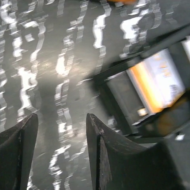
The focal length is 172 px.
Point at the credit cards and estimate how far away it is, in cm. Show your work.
Pixel: (159, 80)
Endpoints: (137, 92), (177, 72)
Span in pixels = √((177 - 137)² + (92 - 72)²) = 45 px
Real span ≈ 7.6 cm
Depth = focal length · real span / span in pixels = 172 · 7.6 / 45 = 29.0 cm
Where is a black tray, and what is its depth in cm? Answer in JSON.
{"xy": [117, 95], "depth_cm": 25.4}
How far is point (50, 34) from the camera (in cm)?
26.8
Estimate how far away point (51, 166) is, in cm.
28.9
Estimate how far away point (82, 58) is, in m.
0.28
